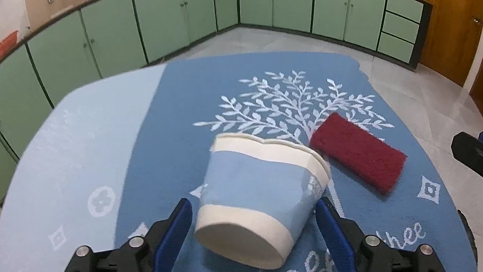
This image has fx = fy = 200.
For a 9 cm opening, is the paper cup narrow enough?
yes
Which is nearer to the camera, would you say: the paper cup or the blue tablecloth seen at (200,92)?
the paper cup
